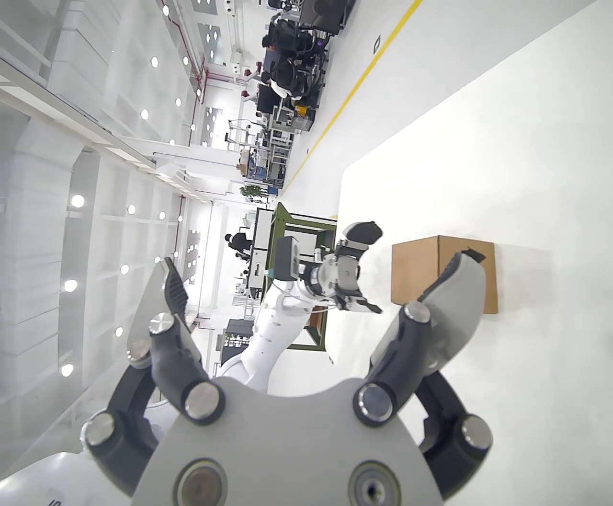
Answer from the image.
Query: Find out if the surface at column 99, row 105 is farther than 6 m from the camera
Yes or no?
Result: No.
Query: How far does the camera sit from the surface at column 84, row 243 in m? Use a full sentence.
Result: Measured from the camera, the surface at column 84, row 243 is 3.84 m away.
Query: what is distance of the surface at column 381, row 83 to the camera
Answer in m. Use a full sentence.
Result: The surface at column 381, row 83 has a depth from the camera of 1.68 m.
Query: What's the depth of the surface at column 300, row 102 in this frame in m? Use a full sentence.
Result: In camera coordinates, the surface at column 300, row 102 has a depth of 3.18 m.
